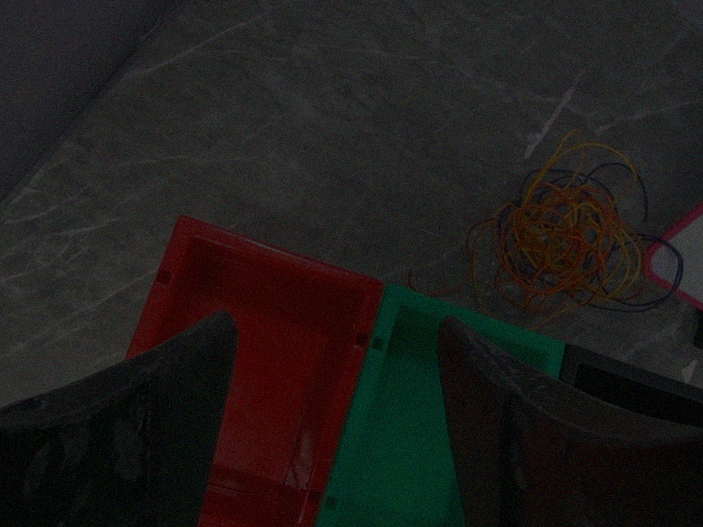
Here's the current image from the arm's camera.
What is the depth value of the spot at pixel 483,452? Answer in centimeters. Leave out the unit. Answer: 9.7
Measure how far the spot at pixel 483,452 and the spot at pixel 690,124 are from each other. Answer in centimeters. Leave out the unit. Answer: 46.7
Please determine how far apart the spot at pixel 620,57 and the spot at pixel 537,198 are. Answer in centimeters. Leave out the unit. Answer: 16.5
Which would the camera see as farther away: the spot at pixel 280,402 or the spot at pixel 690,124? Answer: spot at pixel 690,124
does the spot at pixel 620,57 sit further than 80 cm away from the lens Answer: no
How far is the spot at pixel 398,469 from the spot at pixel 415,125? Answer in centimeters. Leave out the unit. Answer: 26.0
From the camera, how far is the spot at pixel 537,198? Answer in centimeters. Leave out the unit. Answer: 38.2
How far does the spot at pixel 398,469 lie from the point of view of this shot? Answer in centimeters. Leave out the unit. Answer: 34.0
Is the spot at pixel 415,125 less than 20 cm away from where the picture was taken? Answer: no
